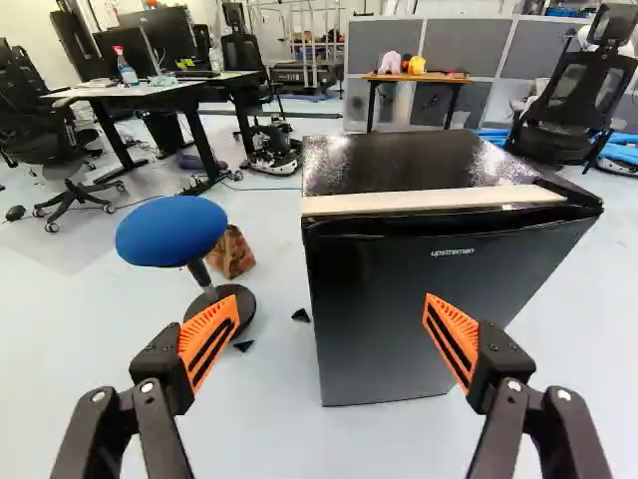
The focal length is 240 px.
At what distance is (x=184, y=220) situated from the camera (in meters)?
0.673

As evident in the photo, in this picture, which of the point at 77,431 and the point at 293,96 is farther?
the point at 293,96

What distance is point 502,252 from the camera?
38.5cm

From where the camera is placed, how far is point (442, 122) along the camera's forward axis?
9.254 ft

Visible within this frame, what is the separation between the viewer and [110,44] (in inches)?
57.60

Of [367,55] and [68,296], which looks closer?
[68,296]

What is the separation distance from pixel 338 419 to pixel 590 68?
6.824 feet

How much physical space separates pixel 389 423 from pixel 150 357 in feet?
3.025

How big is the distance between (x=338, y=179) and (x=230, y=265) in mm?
990

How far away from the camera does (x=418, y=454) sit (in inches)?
29.02

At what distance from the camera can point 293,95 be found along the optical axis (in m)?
4.929

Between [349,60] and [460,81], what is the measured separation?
4.030 ft

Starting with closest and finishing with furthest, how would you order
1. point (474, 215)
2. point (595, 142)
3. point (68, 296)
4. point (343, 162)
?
point (474, 215) → point (343, 162) → point (68, 296) → point (595, 142)

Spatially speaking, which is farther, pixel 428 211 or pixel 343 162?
pixel 343 162

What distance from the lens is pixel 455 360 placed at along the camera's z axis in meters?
0.136

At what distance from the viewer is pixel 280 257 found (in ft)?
4.666

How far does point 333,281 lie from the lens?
406mm

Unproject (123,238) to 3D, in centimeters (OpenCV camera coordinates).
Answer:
(-53.5, -2.9, 61.2)

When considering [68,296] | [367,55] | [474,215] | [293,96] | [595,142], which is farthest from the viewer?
[293,96]

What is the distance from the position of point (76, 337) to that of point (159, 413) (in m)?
1.485

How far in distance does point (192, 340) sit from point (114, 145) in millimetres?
3127

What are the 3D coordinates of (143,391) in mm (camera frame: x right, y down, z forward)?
(-80, 62, 101)

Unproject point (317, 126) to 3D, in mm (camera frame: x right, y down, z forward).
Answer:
(-168, -1825, 3530)
